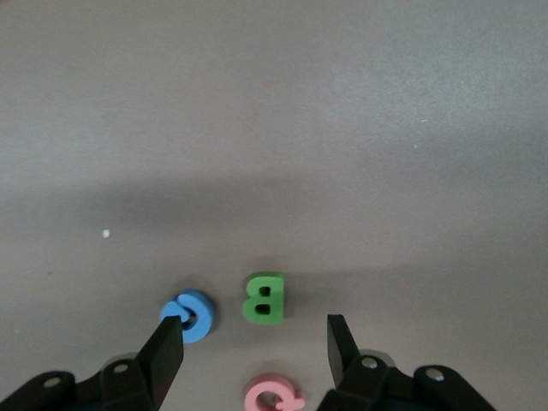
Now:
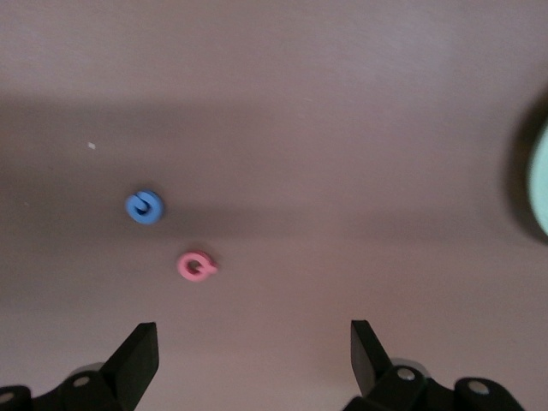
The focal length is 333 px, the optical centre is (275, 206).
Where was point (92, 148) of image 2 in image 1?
[107, 236]
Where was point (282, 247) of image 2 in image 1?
[405, 354]
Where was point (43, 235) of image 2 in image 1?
hidden
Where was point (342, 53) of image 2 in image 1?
[465, 44]
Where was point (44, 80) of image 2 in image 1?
[39, 151]
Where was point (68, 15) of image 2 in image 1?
[68, 58]
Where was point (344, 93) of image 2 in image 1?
[477, 102]
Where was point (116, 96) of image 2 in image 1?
[137, 157]
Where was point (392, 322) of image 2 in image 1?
out of view
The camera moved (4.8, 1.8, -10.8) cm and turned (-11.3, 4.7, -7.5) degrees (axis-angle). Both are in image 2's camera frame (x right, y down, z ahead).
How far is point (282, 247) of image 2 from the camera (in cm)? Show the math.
In image 1: (405, 354)
Lens distortion: small
Without the rotation = (405, 354) rotated by (11.3, -4.7, 7.5) degrees = (353, 291)
Shift in x = 353 - 282 = 71 px
Pixels from centre = 353 - 275 = 78 px
Depth = (focal length * move right - pixels from centre * move ahead) / shift = (333 * 4.8 - 78 * (-10.8)) / 71 = (1598.4 - (-842.4)) / 71 = 2440.8 / 71 = 34.4 cm
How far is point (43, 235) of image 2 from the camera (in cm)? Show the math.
In image 1: hidden, so can't triangulate
Depth: about 33.6 cm
